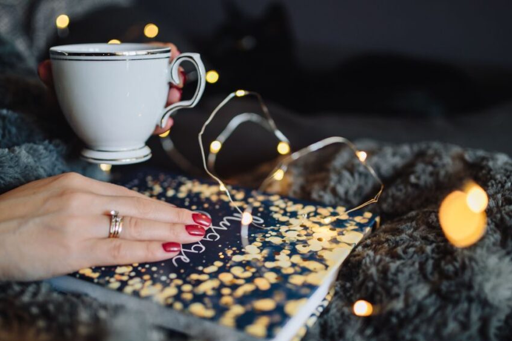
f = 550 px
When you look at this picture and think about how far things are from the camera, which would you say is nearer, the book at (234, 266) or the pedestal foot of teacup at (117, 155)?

the book

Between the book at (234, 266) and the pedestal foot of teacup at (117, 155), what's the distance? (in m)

0.14 meters

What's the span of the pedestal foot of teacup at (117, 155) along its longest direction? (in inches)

2 inches

